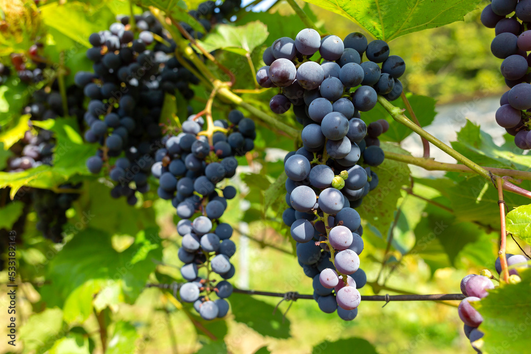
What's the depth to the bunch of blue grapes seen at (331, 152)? 23.0 centimetres
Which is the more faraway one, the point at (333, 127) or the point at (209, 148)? The point at (209, 148)
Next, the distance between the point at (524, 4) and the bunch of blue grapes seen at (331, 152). 14.3 centimetres
